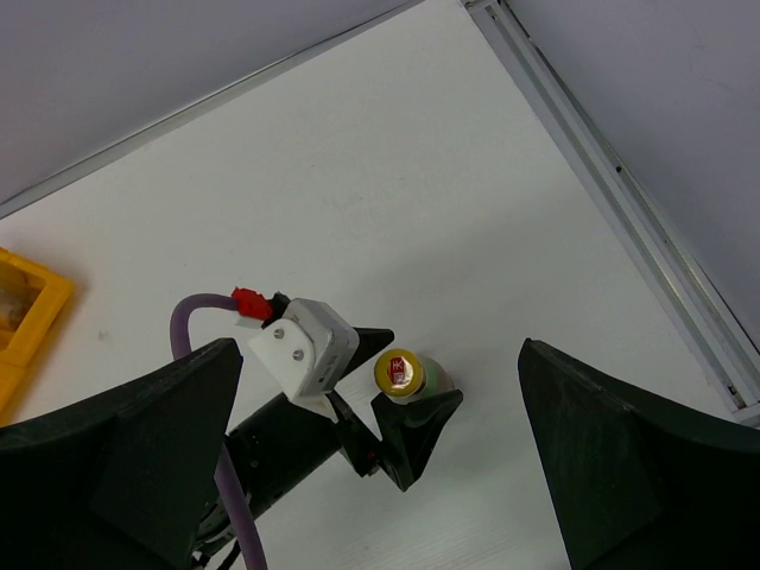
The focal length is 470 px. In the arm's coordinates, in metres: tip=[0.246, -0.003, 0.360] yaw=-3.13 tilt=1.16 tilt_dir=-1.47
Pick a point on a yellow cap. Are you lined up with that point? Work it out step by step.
Yellow cap: pixel (399, 373)
Spot straight below the gripper: (456, 402)
Error right in the picture ~ -0.025 m
Error up in the picture ~ 0.010 m
Picture right, in the arm's axes = (cos(yaw), sin(yaw)) = (cos(-3.13), sin(-3.13)) = (-1.000, -0.012)
Picture up, in the arm's axes = (-sin(yaw), cos(yaw)) = (0.012, -1.000)
Move = error right * picture right + error up * picture up = -0.025 * (-1.000, -0.012) + 0.010 * (0.012, -1.000) = (0.025, -0.010) m
New position = tip + move = (0.246, -0.003) + (0.025, -0.010) = (0.271, -0.013) m
Length of the move = sqrt(0.025**2 + (-0.010)**2) = 0.027 m
Lined up (within 0.02 m)? 0.027 >= 0.02, so no
